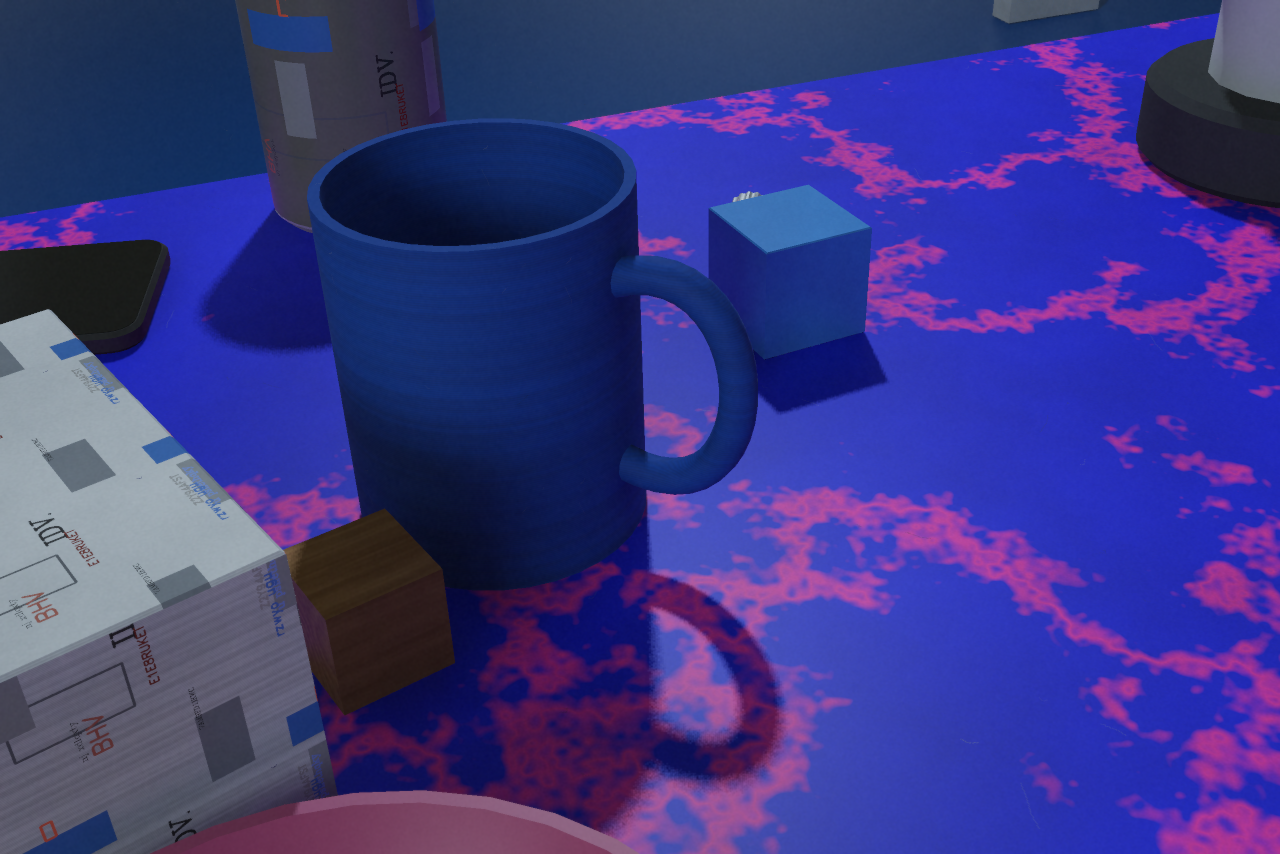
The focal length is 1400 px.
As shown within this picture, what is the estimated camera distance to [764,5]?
11.125 ft

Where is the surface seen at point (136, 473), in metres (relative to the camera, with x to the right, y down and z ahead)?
(-0.101, 0.009, 0.280)

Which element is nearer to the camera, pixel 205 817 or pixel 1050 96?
pixel 205 817

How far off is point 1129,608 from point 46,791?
0.26 m

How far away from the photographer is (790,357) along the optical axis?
1.536 ft

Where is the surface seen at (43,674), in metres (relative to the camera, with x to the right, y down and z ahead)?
(-0.101, 0.042, 0.236)

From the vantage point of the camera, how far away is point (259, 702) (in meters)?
0.27

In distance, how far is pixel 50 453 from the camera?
0.940 ft

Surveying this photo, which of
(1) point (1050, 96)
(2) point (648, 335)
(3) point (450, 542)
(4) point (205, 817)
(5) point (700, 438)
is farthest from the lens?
(1) point (1050, 96)

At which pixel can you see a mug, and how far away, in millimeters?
(508, 344), 331 millimeters

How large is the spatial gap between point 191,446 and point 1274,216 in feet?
1.36

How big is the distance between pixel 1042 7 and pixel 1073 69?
2.75 meters

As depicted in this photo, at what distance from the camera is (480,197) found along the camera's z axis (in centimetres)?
39.5

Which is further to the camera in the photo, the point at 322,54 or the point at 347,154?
the point at 322,54

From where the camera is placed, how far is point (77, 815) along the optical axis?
0.25 m

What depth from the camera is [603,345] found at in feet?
1.14

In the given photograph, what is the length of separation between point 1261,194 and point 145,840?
1.553 ft

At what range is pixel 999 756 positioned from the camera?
31.8 centimetres
